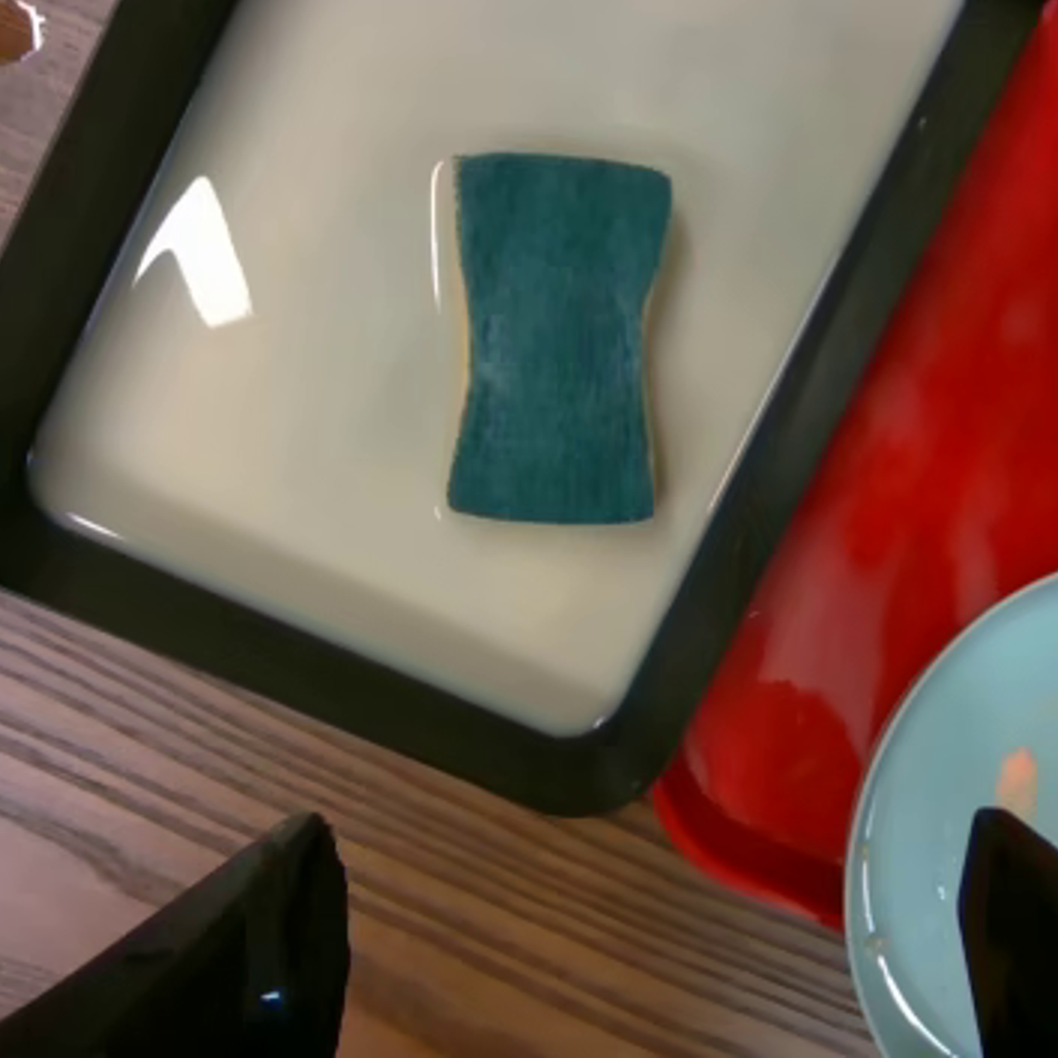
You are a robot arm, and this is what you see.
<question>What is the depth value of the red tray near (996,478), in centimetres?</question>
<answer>Close to 29.2 centimetres.</answer>
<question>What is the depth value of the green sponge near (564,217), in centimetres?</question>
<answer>Close to 23.5 centimetres.</answer>
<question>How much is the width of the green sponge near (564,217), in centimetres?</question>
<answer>Maybe 4.3 centimetres.</answer>
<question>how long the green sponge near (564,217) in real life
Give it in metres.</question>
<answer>It comes to about 0.088 metres.</answer>
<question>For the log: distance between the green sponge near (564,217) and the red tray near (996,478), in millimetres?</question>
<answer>About 149 millimetres, straight-line.</answer>
